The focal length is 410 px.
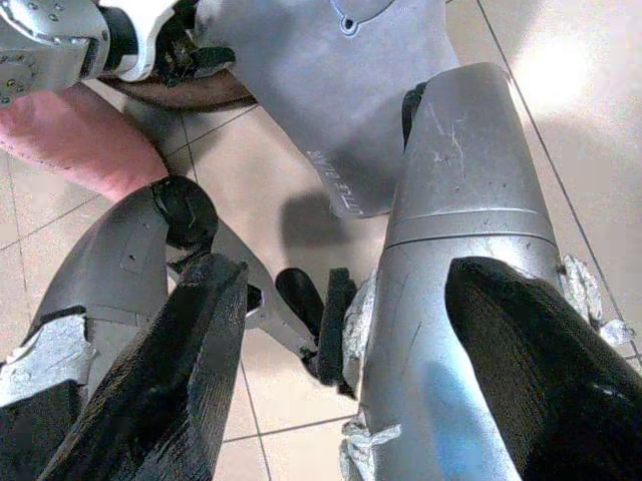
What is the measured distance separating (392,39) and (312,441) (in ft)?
1.987

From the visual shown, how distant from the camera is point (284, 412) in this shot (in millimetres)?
698

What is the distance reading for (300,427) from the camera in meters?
0.685

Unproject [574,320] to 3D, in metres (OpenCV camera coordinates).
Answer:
(0.043, 0.014, 0.068)

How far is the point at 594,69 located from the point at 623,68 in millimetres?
32

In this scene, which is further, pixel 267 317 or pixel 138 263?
pixel 267 317

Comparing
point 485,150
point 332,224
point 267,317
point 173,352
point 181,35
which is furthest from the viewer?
point 332,224

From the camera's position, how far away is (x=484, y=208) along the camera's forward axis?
0.560ft

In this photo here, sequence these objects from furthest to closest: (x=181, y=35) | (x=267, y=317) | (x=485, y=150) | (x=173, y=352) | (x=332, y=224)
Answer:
(x=332, y=224) → (x=267, y=317) → (x=181, y=35) → (x=485, y=150) → (x=173, y=352)

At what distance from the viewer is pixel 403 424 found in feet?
0.430

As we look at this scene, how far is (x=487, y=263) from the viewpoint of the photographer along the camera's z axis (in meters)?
0.094

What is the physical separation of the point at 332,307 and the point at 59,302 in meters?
0.233

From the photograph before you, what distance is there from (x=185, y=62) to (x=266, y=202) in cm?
39.4

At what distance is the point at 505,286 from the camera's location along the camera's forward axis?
0.080 meters

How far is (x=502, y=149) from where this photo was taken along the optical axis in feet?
0.645

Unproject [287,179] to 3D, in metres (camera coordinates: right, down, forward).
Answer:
(-0.057, -0.103, 0.715)

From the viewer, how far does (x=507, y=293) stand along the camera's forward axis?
7.8 centimetres

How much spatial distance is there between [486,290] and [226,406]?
5.8 cm

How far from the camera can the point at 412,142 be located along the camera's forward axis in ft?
0.761

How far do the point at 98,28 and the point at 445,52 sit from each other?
35.1cm

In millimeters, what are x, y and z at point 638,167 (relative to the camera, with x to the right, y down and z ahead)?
(414, -92, 529)

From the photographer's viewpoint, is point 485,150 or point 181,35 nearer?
point 485,150

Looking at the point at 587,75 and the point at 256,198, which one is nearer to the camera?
the point at 587,75
